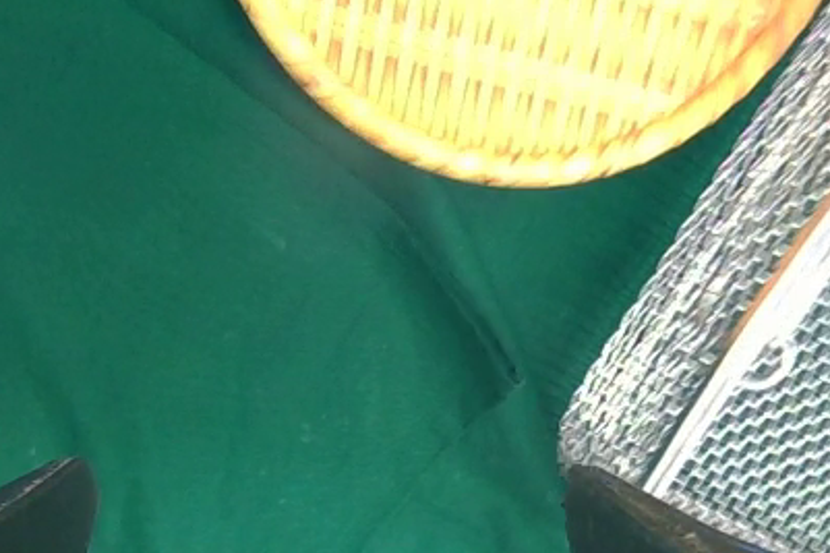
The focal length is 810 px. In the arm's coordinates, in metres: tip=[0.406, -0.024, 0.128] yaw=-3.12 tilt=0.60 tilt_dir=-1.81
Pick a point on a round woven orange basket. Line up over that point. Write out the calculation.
Round woven orange basket: pixel (512, 34)
Spot straight below the gripper: (271, 341)
Offset right in the picture ≈ 0.066 m
Offset up in the picture ≈ 0.087 m
Picture right, in the arm's axes = (cos(yaw), sin(yaw)) = (cos(-3.12), sin(-3.12)) = (-1.000, -0.022)
Picture up, in the arm's axes = (-sin(yaw), cos(yaw)) = (0.022, -1.000)
Move = offset right × picture right + offset up × picture up = 0.066 × (-1.000, -0.022) + 0.087 × (0.022, -1.000) = (-0.064, -0.088) m
Target = tip + move = (0.406, -0.024) + (-0.064, -0.088) = (0.342, -0.112) m
Distance to move = √((-0.064)² + (-0.088)²) = 0.109 m
Lined up before the move (within 0.02 m)? 0.109 ≥ 0.02, so no
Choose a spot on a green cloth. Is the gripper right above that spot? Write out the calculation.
Green cloth: pixel (21, 210)
Spot straight below the gripper: (271, 341)
Offset right in the picture ≈ -0.069 m
Offset up in the picture ≈ 0.041 m
Picture right, in the arm's axes = (cos(yaw), sin(yaw)) = (cos(-3.12), sin(-3.12)) = (-1.000, -0.022)
Picture up, in the arm's axes = (-sin(yaw), cos(yaw)) = (0.022, -1.000)
Move = offset right × picture right + offset up × picture up = -0.069 × (-1.000, -0.022) + 0.041 × (0.022, -1.000) = (0.070, -0.039) m
Target = tip + move = (0.406, -0.024) + (0.070, -0.039) = (0.476, -0.063) m
Distance to move = √(0.070² + (-0.039)²) = 0.080 m
Lined up (within 0.02 m)? 0.080 ≥ 0.02, so no
